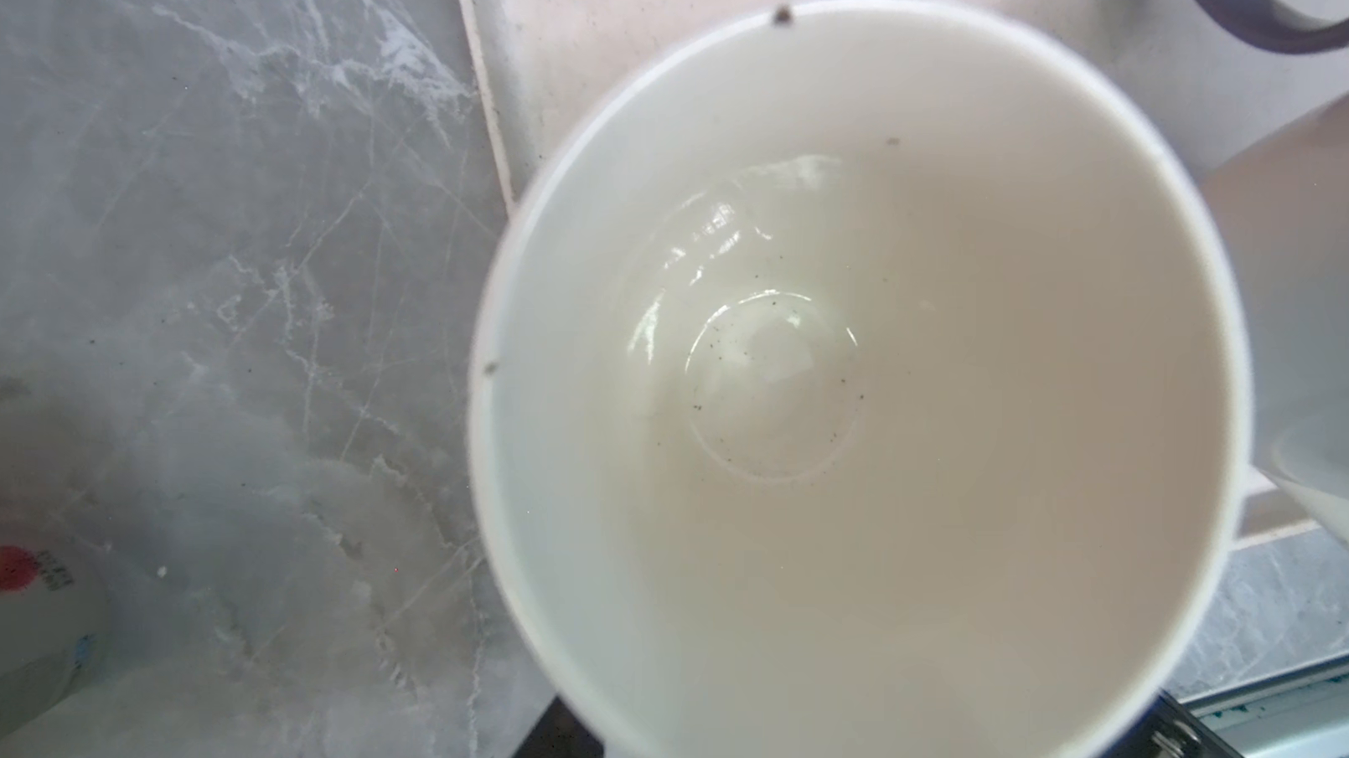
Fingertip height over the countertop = 7 cm
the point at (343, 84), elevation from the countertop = 0 cm
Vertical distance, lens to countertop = 17 cm
